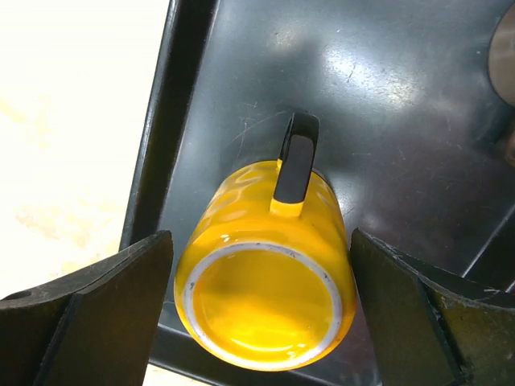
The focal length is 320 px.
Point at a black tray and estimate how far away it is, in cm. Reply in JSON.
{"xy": [392, 76], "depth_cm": 17.4}
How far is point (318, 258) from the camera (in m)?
0.12
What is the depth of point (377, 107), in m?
0.18
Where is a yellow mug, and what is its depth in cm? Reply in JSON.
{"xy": [265, 289], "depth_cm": 13.3}
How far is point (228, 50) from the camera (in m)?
0.18
